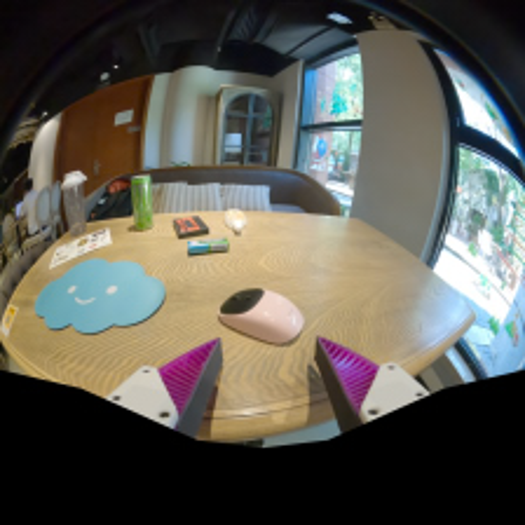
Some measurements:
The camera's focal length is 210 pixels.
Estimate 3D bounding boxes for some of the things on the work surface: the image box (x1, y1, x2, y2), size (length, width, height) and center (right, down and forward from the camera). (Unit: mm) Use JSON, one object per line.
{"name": "pink computer mouse", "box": [218, 288, 305, 345], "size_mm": [99, 49, 34], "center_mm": [-2, 65, 241]}

